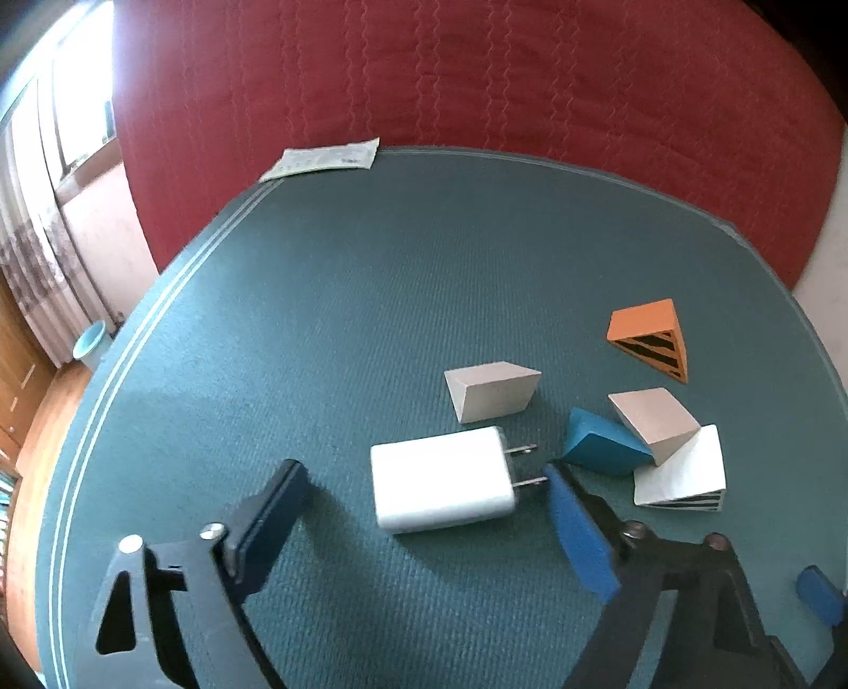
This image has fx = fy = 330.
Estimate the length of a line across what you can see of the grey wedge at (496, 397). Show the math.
Real span ≈ 2.1 cm
Endpoints: (490, 363), (500, 417)
Span in pixels = √((500 − 490)² + (417 − 363)²) = 55 px
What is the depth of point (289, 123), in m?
0.345
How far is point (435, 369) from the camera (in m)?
0.142
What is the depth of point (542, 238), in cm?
22.2
